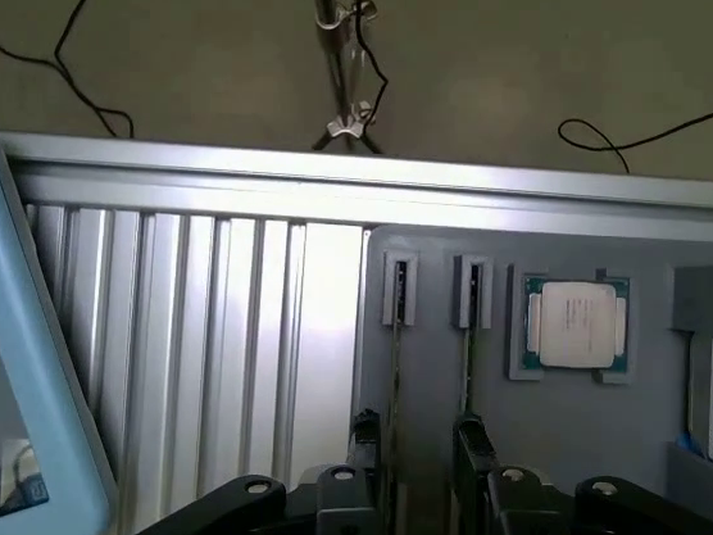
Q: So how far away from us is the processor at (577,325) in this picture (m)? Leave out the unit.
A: 0.243
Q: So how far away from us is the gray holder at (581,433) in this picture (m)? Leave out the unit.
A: 0.253
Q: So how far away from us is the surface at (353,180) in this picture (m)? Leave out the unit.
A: 0.269
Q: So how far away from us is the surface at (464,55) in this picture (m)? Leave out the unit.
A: 1.145
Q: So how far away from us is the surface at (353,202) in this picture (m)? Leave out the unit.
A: 0.269
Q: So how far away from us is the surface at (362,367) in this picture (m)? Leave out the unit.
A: 0.260
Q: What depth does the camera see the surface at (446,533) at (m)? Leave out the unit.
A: 0.249
